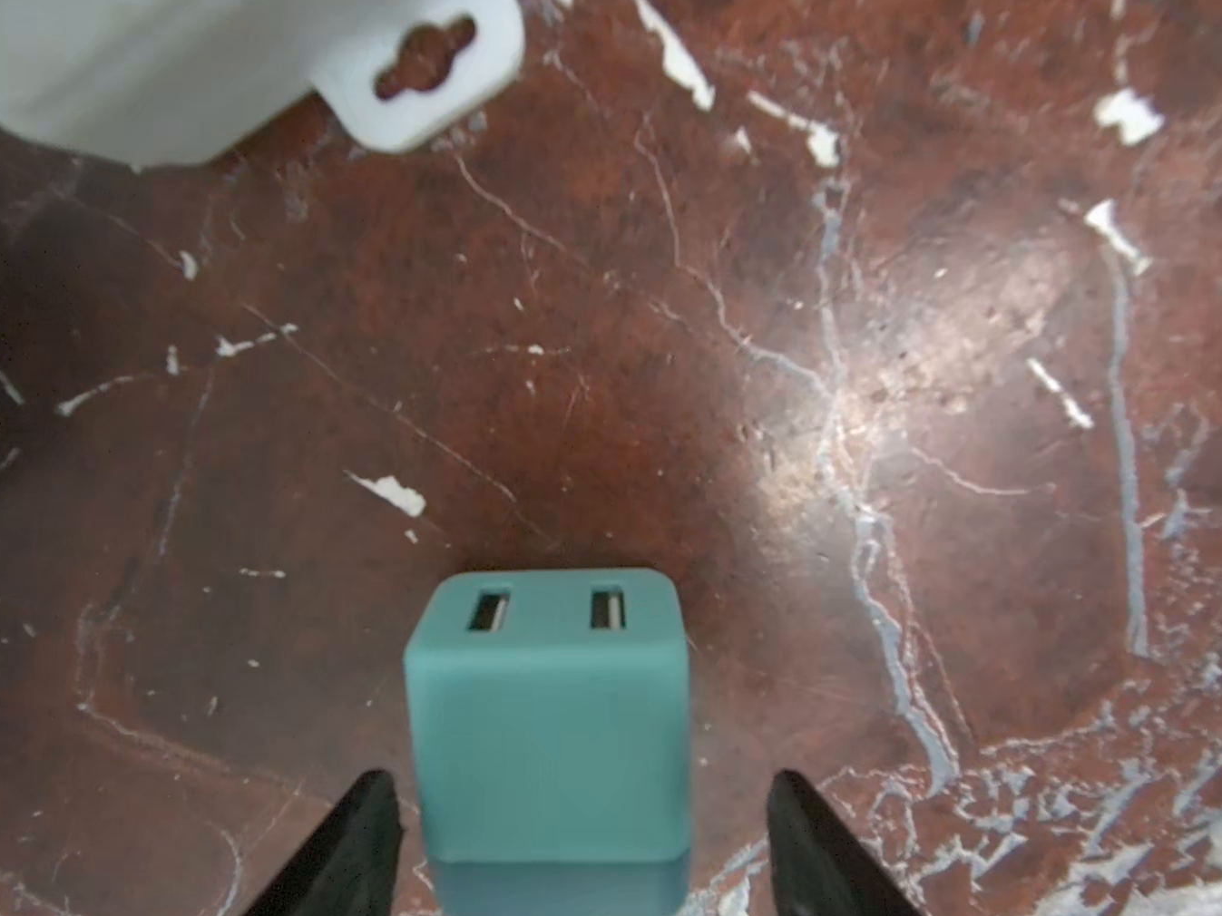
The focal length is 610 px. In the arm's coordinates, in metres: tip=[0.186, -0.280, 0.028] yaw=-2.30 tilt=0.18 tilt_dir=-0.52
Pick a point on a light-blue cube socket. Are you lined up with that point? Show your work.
Light-blue cube socket: pixel (549, 679)
Going straight down, the gripper lands at: (581, 813)
Offset right in the image ≈ -0.004 m
Offset up in the image ≈ 0.026 m
Image right, in the arm's axes = (cos(yaw), sin(yaw)) = (cos(-2.30), sin(-2.30)) = (-0.666, -0.746)
Image up, in the arm's axes = (-sin(yaw), cos(yaw)) = (0.746, -0.666)
Move = offset right × image right + offset up × image up = -0.004 × (-0.666, -0.746) + 0.026 × (0.746, -0.666) = (0.022, -0.014) m
Goal = tip + move = (0.186, -0.280) + (0.022, -0.014) = (0.208, -0.294) m
Distance to move = √(0.022² + (-0.014)²) = 0.026 m
Lined up (within 0.02 m)? 0.026 ≥ 0.02, so no
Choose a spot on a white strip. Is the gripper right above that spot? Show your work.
White strip: pixel (1070, 404)
Going straight down, the gripper lands at: (581, 813)
Offset right in the image ≈ 0.075 m
Offset up in the image ≈ 0.056 m
Image right, in the arm's axes = (cos(yaw), sin(yaw)) = (cos(-2.30), sin(-2.30)) = (-0.666, -0.746)
Image up, in the arm's axes = (-sin(yaw), cos(yaw)) = (0.746, -0.666)
Move = offset right × image right + offset up × image up = 0.075 × (-0.666, -0.746) + 0.056 × (0.746, -0.666) = (-0.008, -0.093) m
Goal = tip + move = (0.186, -0.280) + (-0.008, -0.093) = (0.178, -0.373) m
Distance to move = √((-0.008)² + (-0.093)²) = 0.093 m
Lined up (within 0.02 m)? 0.093 ≥ 0.02, so no
